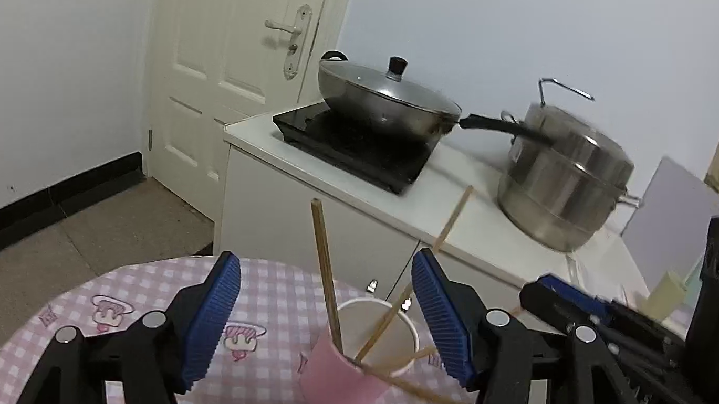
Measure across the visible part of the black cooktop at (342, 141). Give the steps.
Real size ≈ 28.2 cm
Edge pixels: (273, 118), (421, 169)
Size in pixels = √((421 - 273)² + (169 - 118)²) = 157 px
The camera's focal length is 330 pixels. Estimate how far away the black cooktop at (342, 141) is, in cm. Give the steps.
Distance from the camera = focal length × real size / size in pixels = 330 × 28.2 / 157 = 59.3 cm
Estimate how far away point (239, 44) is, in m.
1.10
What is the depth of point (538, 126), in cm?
51.8
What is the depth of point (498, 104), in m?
0.78
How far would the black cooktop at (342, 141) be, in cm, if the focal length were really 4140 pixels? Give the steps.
Distance from the camera = focal length × real size / size in pixels = 4140 × 28.2 / 157 = 743.6 cm
